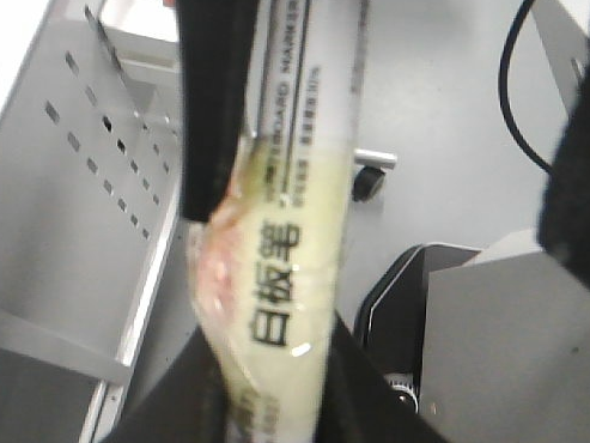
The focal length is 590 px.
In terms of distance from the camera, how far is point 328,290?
0.305 ft

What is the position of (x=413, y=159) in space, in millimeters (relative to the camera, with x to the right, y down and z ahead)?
(246, -129, 1232)

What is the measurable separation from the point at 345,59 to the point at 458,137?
1.227 metres

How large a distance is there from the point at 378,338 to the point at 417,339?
0.058m

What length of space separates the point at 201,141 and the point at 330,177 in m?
0.021

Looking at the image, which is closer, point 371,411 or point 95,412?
point 371,411

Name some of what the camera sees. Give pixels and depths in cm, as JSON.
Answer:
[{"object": "whiteboard marker", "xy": [289, 241], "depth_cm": 8.8}]

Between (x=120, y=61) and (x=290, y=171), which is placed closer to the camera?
(x=290, y=171)

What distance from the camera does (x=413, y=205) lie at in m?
1.195

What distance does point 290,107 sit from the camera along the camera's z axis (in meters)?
0.083

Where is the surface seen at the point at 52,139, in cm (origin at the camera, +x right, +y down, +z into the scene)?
(-16.6, -5.6, 39.5)

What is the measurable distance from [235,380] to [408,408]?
2.7 centimetres

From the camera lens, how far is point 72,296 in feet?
1.571

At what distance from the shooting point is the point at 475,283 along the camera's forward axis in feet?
2.467

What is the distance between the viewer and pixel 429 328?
877 millimetres

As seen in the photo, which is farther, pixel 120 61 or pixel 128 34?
pixel 120 61

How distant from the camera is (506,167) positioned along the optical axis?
48.44 inches

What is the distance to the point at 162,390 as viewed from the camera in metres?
0.082
